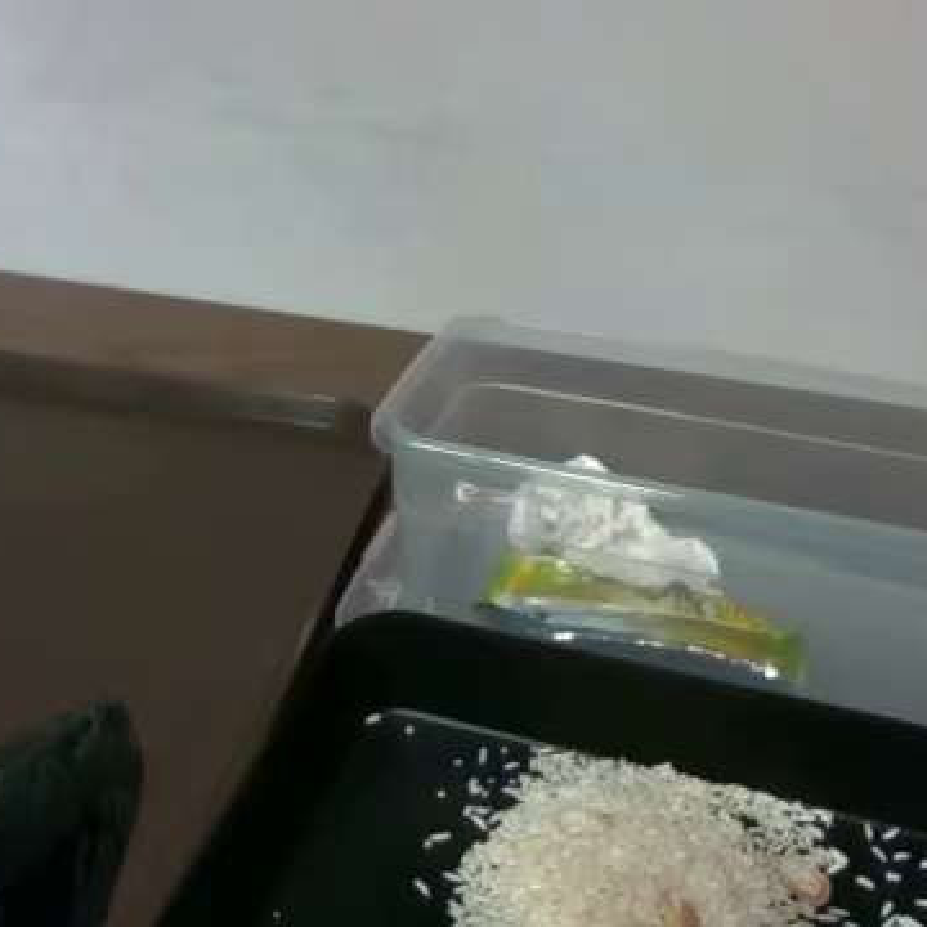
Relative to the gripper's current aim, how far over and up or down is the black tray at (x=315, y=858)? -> Left: 0.068 m, down: 0.149 m.
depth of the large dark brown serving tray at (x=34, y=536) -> 0.378 m.
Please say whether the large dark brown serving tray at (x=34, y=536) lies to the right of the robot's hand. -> No.
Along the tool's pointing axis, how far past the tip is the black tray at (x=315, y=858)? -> 0.111 m.
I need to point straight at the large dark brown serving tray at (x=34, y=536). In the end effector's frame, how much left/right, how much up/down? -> Left: 0.229 m, down: 0.118 m.
